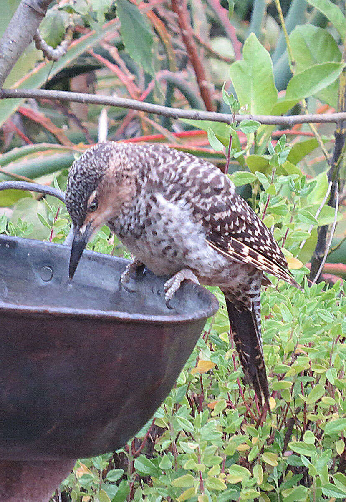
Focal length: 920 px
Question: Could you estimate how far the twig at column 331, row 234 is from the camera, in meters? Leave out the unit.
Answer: 0.874

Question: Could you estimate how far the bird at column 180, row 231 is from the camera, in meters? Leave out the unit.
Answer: 0.710

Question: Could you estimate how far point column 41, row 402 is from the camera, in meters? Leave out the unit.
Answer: 0.506

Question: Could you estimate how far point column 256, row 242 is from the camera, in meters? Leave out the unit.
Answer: 0.777

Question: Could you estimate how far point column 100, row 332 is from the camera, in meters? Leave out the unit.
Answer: 0.506

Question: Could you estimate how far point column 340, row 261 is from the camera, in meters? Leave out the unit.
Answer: 1.187

